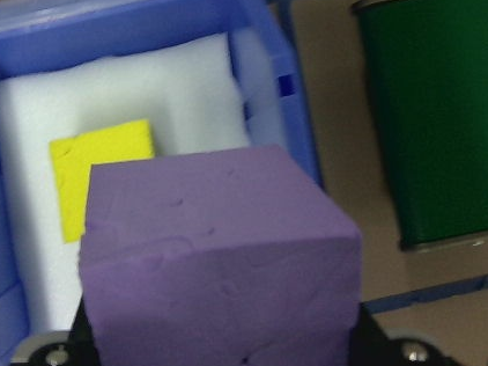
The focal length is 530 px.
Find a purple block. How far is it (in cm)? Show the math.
Pixel: (219, 258)
Opposite edges: (80, 264), (361, 264)
Span in the image = 361 − 80 = 281 px
Physical span ≈ 5.8 cm
Depth = focal length × physical span ÷ span in the image = 530 × 5.8 ÷ 281 = 10.9 cm
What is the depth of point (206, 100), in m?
0.37
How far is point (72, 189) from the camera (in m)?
0.32
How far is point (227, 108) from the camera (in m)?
0.37
